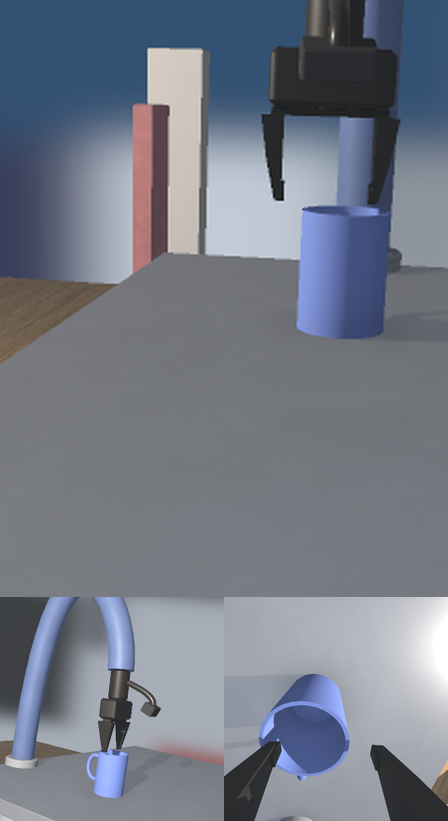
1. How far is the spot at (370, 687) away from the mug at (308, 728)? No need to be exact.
10 cm
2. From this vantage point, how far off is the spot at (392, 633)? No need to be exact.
18 cm
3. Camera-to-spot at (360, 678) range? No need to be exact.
20 cm
